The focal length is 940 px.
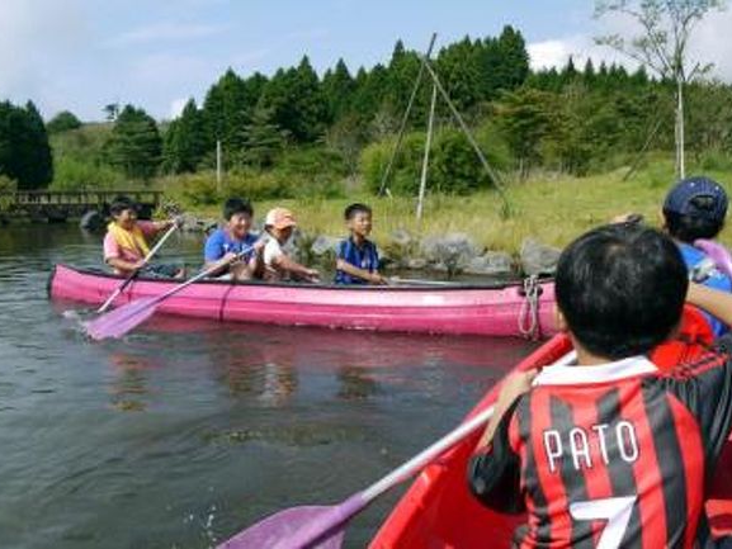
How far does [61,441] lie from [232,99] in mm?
46733

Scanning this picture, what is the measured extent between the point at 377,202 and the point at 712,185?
18.3 m

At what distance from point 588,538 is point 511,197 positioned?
22522 millimetres

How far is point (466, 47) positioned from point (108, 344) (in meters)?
48.8

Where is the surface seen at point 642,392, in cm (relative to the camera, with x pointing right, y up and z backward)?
(56, -24, -190)

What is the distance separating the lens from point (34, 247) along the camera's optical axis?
75.1ft

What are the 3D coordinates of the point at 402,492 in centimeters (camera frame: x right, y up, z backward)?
(19, -114, -493)

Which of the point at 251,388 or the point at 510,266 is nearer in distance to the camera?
the point at 251,388

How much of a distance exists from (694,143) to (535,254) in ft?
58.8

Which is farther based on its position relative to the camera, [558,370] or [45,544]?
[45,544]

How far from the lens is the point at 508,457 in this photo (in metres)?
2.05

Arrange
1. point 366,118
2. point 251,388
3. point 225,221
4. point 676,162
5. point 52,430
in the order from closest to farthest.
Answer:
point 52,430 → point 251,388 → point 225,221 → point 676,162 → point 366,118

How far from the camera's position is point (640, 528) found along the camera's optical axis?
6.17ft

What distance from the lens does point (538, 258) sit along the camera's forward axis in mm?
14288

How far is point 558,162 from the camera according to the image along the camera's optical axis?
3310 cm

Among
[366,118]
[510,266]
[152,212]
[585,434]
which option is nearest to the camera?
[585,434]

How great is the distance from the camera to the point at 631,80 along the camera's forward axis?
50198 millimetres

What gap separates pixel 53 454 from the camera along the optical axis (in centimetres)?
560

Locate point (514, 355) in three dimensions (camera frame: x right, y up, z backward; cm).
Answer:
(132, -72, -835)

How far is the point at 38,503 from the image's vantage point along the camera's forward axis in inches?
188

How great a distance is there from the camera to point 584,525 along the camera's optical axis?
1913 millimetres

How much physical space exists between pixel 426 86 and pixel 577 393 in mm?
40888

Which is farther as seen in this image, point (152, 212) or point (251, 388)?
point (152, 212)
